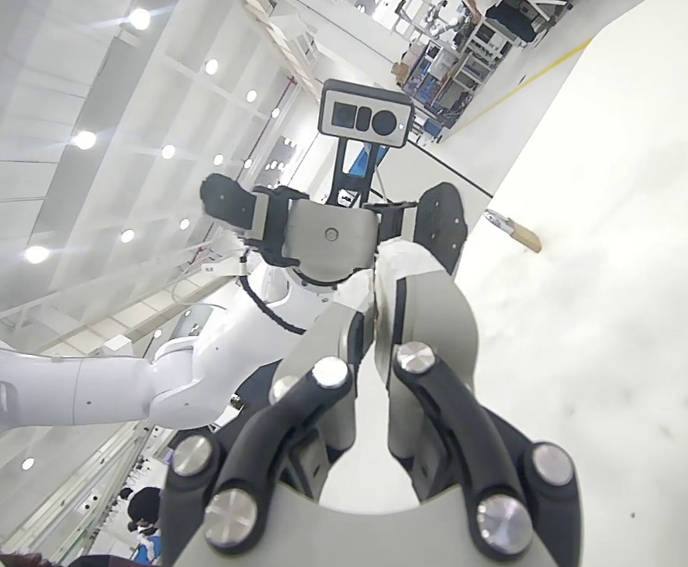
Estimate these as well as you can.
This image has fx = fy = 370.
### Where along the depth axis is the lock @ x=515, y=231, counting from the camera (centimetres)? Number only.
37.7

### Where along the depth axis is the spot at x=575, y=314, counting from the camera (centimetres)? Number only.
26.7

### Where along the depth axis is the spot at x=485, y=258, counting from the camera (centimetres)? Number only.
48.2

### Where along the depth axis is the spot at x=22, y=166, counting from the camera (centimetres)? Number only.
319.0

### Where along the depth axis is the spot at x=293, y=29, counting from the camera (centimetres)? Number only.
461.1

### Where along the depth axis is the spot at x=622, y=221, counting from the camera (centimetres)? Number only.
27.1

